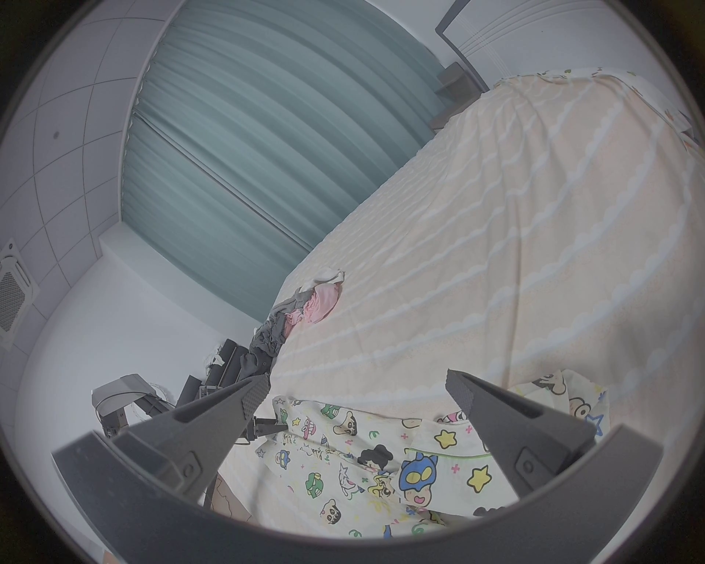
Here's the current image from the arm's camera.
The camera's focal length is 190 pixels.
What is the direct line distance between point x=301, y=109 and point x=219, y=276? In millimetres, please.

About 2007 mm.

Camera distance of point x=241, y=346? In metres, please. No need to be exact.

I'd say 2.26 m.

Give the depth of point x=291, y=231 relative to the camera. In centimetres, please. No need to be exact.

It's about 161 cm away.

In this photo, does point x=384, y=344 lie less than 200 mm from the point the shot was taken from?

No.

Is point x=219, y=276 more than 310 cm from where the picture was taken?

No.

